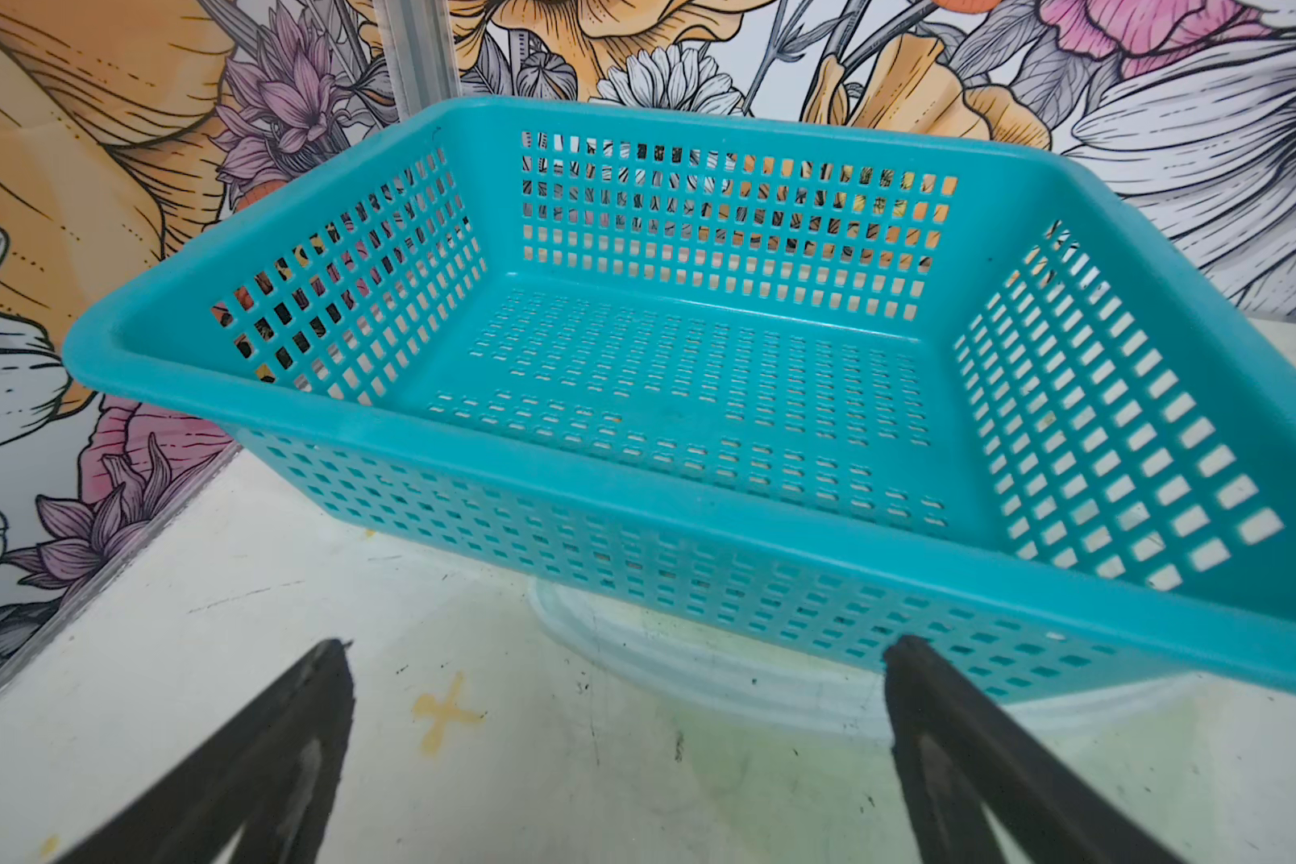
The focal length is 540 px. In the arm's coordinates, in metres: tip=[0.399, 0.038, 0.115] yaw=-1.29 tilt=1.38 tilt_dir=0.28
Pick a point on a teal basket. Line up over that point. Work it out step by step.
Teal basket: at (831, 392)
Going straight down, the gripper lands at: (615, 853)
Error right in the image ≈ 0.118 m
Error up in the image ≈ 0.178 m
Image right, in the arm's axes = (cos(yaw), sin(yaw)) = (cos(-1.29), sin(-1.29)) = (0.277, -0.961)
Image up, in the arm's axes = (-sin(yaw), cos(yaw)) = (0.961, 0.277)
Move = error right * image right + error up * image up = 0.118 * (0.277, -0.961) + 0.178 * (0.961, 0.277) = (0.204, -0.064) m
Goal = tip + move = (0.399, 0.038) + (0.204, -0.064) = (0.603, -0.026) m
Distance to move = sqrt(0.204^2 + (-0.064)^2) = 0.214 m
Already lined up (within 0.02 m)? 0.214 >= 0.02, so no
